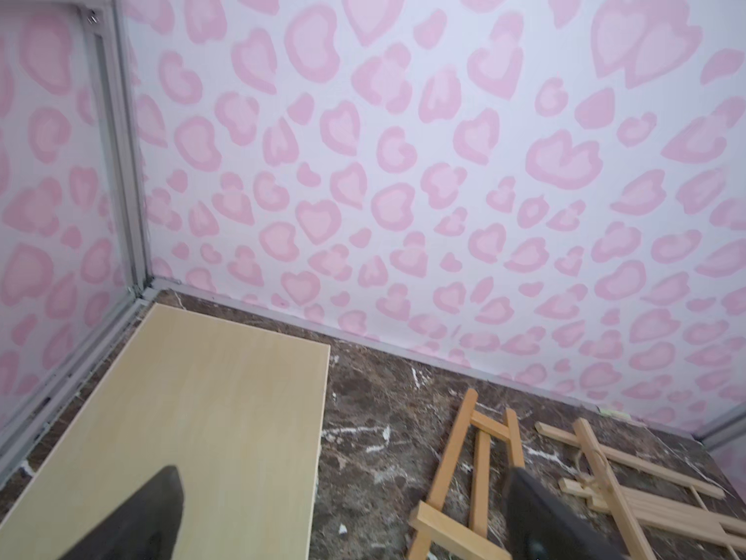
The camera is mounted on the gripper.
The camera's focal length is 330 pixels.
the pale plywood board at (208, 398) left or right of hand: Left
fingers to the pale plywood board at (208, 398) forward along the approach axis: 0.29 m
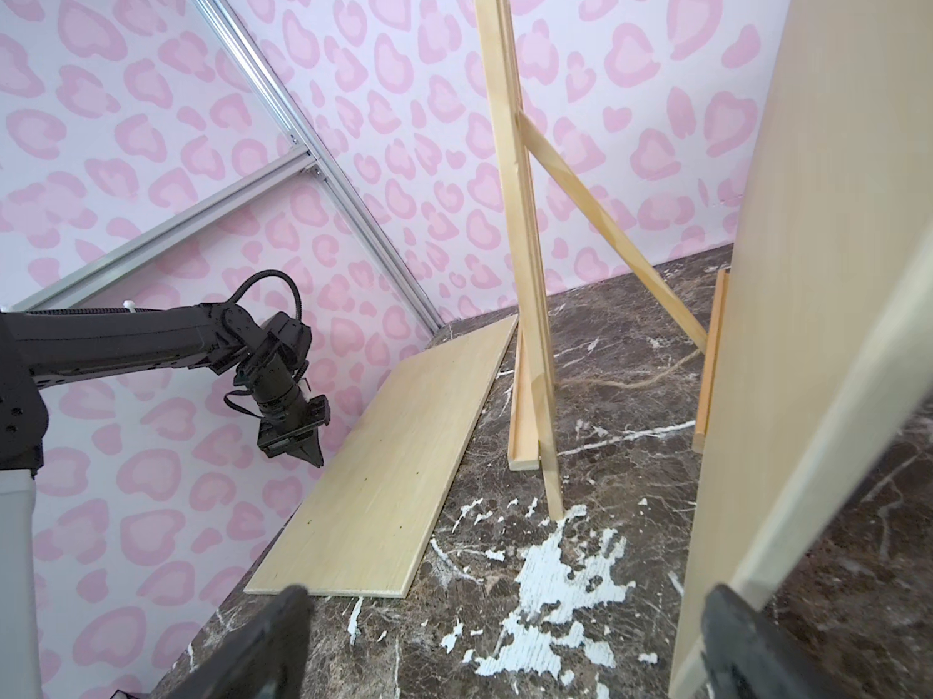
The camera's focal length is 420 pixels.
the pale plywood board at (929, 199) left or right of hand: Right
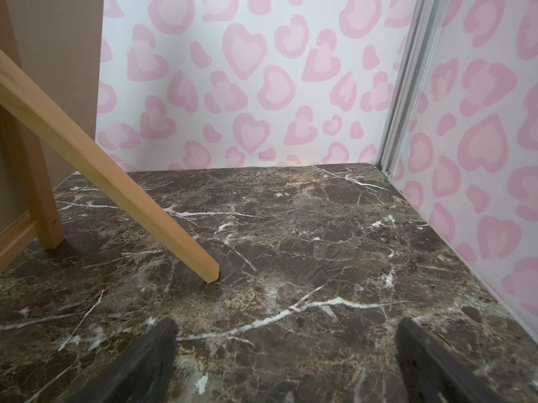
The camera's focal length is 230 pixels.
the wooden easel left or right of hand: Left
